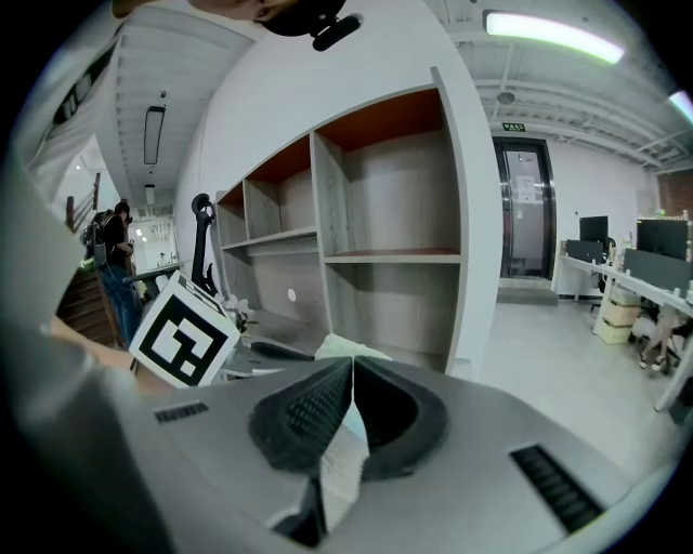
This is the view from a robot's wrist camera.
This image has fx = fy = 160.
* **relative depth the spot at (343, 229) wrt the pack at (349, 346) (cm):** 18
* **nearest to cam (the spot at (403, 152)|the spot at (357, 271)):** spot at (403, 152)
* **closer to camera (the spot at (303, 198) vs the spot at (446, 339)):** spot at (446, 339)
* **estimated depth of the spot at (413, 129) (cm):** 26
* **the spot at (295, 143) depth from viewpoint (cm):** 29
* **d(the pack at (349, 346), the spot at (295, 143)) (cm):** 42
